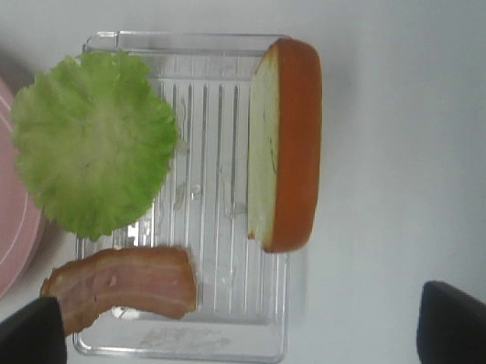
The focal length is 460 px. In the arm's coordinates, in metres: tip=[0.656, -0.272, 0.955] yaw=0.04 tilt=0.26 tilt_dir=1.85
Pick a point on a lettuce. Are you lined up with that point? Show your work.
Lettuce: at (93, 141)
Where the gripper would land: (244, 211)
Gap right in the image ≈ -0.093 m
Gap up in the image ≈ 0.050 m
Image right, in the arm's axes = (cos(yaw), sin(yaw)) = (cos(0.04), sin(0.04)) = (0.999, 0.040)
Image up, in the arm's axes = (-sin(yaw), cos(yaw)) = (-0.040, 0.999)
Move = gap right × image right + gap up × image up = -0.093 × (0.999, 0.040) + 0.050 × (-0.040, 0.999) = (-0.095, 0.046) m
Target = tip + move = (0.656, -0.272) + (-0.095, 0.046) = (0.561, -0.226) m
Distance to move = √((-0.095)² + 0.046²) = 0.106 m
Lined up (within 0.02 m)? 0.106 ≥ 0.02, so no
